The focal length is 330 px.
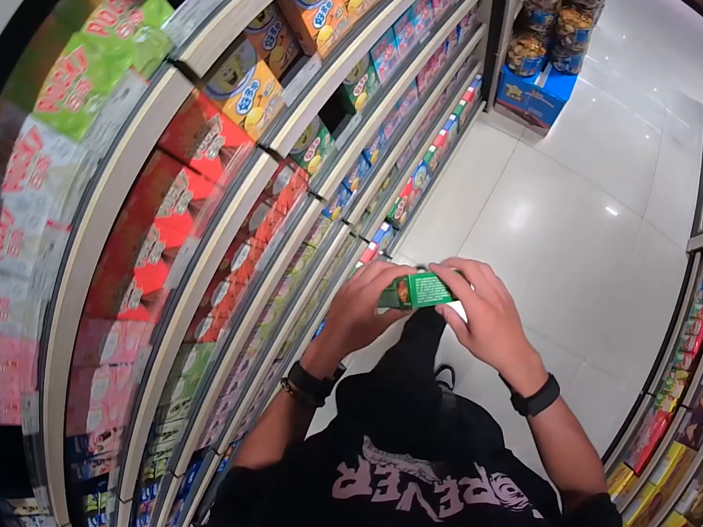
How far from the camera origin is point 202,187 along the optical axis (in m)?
0.433

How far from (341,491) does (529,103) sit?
4.853ft

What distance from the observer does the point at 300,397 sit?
1.261 feet

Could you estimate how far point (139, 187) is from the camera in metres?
0.337

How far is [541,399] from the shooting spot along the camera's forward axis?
311 millimetres

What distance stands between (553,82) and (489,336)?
4.071 ft

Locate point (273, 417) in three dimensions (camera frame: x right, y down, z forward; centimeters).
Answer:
(-10.4, 19.6, 37.8)

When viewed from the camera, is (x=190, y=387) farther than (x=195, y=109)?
Yes

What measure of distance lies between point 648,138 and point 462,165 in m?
1.085

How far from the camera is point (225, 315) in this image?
0.647 meters

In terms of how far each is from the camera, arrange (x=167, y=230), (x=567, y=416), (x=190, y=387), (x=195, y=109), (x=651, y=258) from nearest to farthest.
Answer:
(x=567, y=416) < (x=195, y=109) < (x=167, y=230) < (x=190, y=387) < (x=651, y=258)

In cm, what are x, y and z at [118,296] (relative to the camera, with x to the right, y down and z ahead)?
(-34.3, 5.4, 38.8)

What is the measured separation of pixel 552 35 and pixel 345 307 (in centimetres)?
132.6

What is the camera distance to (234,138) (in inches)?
16.97

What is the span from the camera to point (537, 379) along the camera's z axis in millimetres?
319

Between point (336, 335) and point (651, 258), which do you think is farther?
point (651, 258)

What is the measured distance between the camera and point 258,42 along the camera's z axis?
0.400 meters

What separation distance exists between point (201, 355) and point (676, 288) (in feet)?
6.211

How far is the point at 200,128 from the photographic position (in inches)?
14.70

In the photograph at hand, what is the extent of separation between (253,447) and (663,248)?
176.2cm

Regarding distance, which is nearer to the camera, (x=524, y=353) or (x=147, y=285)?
(x=524, y=353)

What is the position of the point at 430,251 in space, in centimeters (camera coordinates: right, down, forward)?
(35.1, -5.1, 142.6)

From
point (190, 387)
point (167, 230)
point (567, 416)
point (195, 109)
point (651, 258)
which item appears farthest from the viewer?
point (651, 258)
